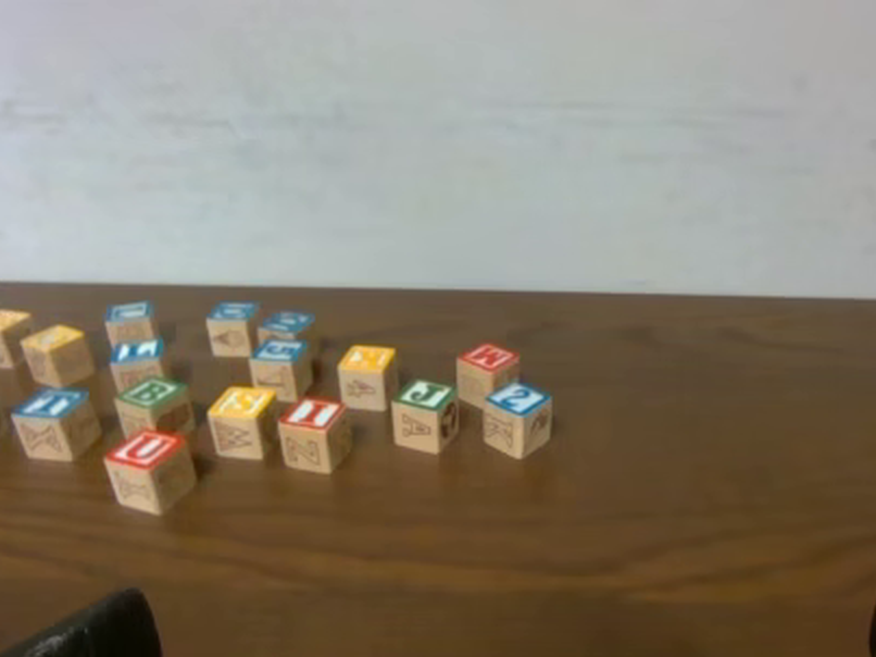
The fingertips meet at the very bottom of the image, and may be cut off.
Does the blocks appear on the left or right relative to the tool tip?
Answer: Horizontally, the blocks are offset from the gripper to the left.
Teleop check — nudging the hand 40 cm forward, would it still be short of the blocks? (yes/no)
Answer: no
